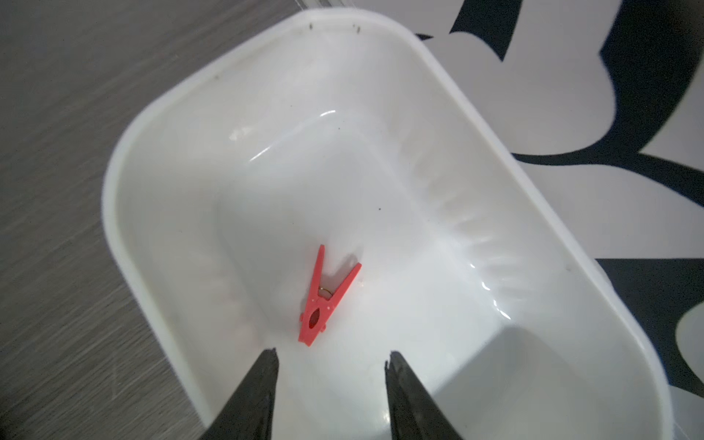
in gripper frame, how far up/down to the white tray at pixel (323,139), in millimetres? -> up 60mm
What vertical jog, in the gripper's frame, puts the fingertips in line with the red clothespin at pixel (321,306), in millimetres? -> down 24mm
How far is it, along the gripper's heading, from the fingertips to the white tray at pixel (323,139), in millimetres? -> 110mm
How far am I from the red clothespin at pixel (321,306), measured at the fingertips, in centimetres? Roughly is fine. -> 6cm
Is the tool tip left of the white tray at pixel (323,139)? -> no
